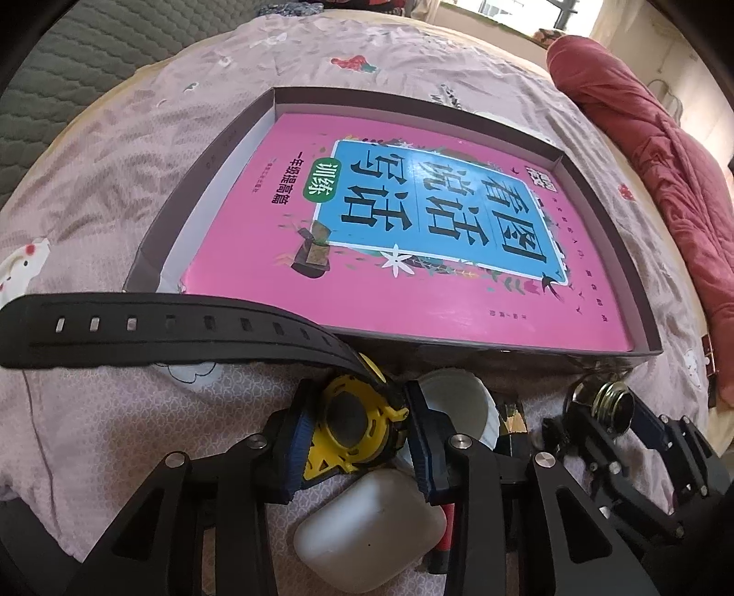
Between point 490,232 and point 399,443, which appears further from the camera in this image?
point 490,232

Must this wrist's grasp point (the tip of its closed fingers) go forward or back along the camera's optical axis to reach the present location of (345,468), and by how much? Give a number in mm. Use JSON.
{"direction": "back", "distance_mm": 26}

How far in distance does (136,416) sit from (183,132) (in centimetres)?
24.3

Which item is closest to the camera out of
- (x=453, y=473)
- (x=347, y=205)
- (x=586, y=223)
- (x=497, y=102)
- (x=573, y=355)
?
(x=453, y=473)

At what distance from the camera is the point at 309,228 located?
14.7 centimetres

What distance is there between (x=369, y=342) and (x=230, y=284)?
77 millimetres

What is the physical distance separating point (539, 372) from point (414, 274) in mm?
85

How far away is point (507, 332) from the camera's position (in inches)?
5.23

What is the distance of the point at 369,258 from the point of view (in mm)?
142

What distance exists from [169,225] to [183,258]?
20mm

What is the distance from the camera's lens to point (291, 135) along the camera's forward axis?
191mm

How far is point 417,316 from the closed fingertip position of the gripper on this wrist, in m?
0.043

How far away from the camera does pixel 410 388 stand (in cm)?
10.8

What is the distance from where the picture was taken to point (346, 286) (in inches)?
5.25

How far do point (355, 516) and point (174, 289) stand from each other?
12.9cm

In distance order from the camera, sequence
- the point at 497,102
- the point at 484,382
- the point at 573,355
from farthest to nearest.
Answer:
1. the point at 497,102
2. the point at 484,382
3. the point at 573,355

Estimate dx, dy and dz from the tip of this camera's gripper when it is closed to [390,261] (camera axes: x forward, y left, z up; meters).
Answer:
(0.012, -0.014, 0.062)

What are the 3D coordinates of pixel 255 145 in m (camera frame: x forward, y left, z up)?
(0.180, 0.083, 0.131)

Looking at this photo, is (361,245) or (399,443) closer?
(399,443)

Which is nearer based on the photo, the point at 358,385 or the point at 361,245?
the point at 358,385

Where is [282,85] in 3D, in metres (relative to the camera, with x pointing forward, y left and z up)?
(0.244, 0.095, 0.272)

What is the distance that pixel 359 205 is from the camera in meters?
0.160

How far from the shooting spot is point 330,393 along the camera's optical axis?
11.0cm

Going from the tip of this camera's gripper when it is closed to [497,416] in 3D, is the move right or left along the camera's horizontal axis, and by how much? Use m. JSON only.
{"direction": "right", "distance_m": 0.058}

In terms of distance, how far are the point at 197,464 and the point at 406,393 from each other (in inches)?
3.09

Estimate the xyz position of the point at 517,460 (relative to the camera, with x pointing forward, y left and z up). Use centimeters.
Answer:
(6.7, -4.7, -4.4)

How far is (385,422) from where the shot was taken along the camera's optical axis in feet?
0.316
